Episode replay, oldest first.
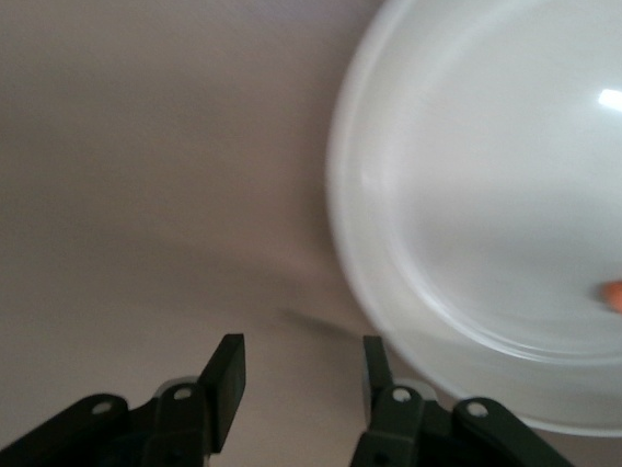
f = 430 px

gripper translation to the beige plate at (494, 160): Right: 7.3cm; up: 7.7cm; forward: 0.8cm.
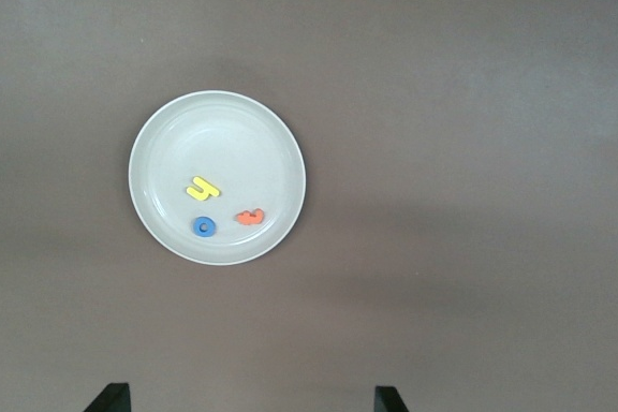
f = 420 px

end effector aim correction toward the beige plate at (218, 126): Left: 6.0cm; up: 15.7cm.
